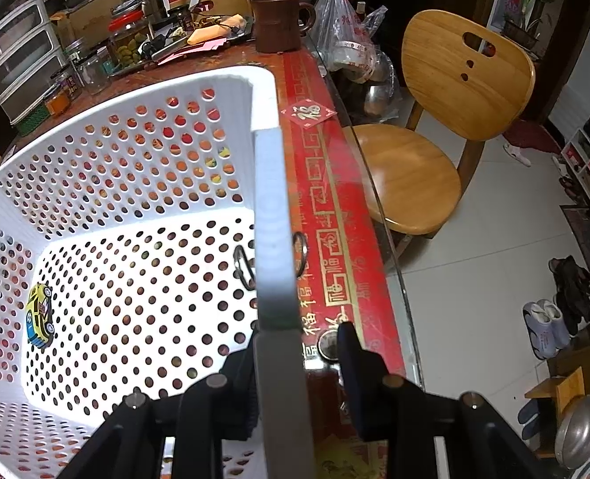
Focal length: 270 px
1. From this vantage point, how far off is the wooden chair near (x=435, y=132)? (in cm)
141.3 centimetres
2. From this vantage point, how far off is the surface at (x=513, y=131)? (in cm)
154.4 centimetres
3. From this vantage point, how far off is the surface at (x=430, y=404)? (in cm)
6.5 centimetres
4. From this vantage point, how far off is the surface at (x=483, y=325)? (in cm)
87.9 centimetres
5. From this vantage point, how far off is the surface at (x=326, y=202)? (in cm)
23.6 centimetres
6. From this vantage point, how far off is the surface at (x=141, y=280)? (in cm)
18.8 centimetres
